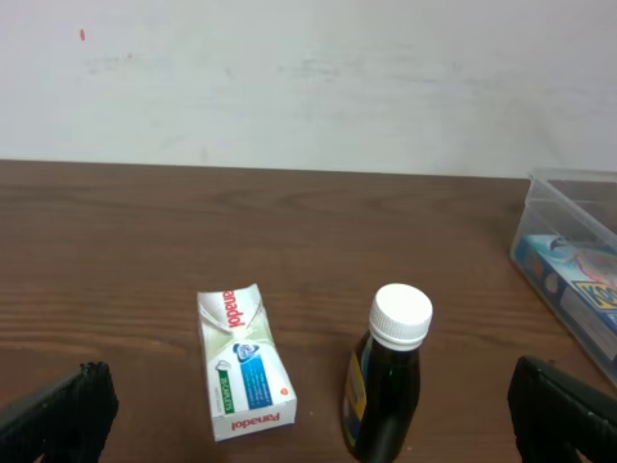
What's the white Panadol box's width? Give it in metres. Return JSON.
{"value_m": 0.047}
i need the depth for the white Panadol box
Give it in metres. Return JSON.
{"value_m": 0.247}
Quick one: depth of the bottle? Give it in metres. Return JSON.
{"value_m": 0.221}
